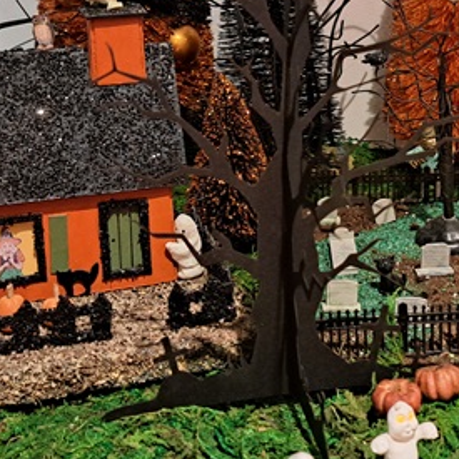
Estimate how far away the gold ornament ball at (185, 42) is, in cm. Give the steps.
Edge pixels: (185, 25), (185, 65)
Physical size ~ 2.8 cm
Size in pixels = 65 - 25 = 40 px
Focal length ~ 930 px
Depth = focal length * physical size / size in pixels = 930 * 2.8 / 40 = 65.1 cm
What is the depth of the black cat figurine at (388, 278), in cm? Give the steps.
Edge pixels: (390, 254), (390, 296)
Physical size ~ 2.5 cm
Size in pixels = 296 - 254 = 42 px
Depth = focal length * physical size / size in pixels = 930 * 2.5 / 42 = 55.4 cm
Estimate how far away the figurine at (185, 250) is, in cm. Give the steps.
Edge pixels: (179, 213), (192, 280)
Physical size ~ 3.9 cm
Size in pixels = sqrt((192 - 179)**2 + (280 - 213)**2) = 68 px
Depth = focal length * physical size / size in pixels = 930 * 3.9 / 68 = 53.3 cm
